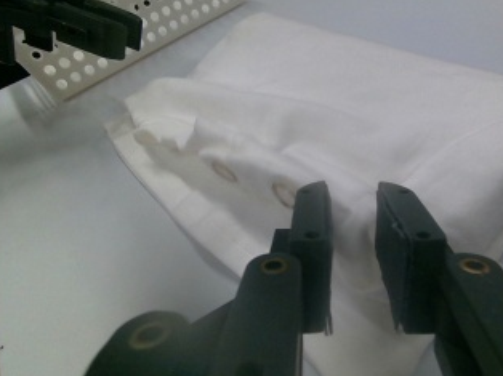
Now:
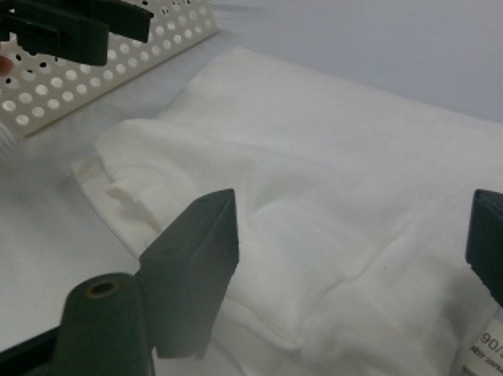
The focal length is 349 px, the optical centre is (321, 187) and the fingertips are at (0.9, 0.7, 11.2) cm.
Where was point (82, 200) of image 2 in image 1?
[115, 155]
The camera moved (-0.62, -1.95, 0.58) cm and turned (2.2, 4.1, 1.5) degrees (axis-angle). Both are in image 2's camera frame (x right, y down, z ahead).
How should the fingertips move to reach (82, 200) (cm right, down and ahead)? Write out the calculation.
Match in image 1: (115, 155)
Lens distortion: small
Without the rotation = (115, 155) rotated by (-2.2, -4.1, -1.5) degrees = (80, 173)
Disparity in y = 173 - 200 = -27 px
Pixels from centre = 173 - 187 = -14 px
Depth = (focal length * move down - pixels from centre * move ahead) / disparity = (349 * (-1.95) - (-14) * 0.58) / (-27) = (-680.55 - (-8.12)) / (-27) = -672.43 / (-27) = 24.9 cm
Right of the camera ~ -17.2 cm
Down from the camera ~ 0.9 cm
Offset = (right, down, depth) - fingertips = (-17.2, 0.9, 24.9) - (0.9, 0.7, 11.2) = (-18.1, 0.2, 13.7) cm
Between the fingers? no
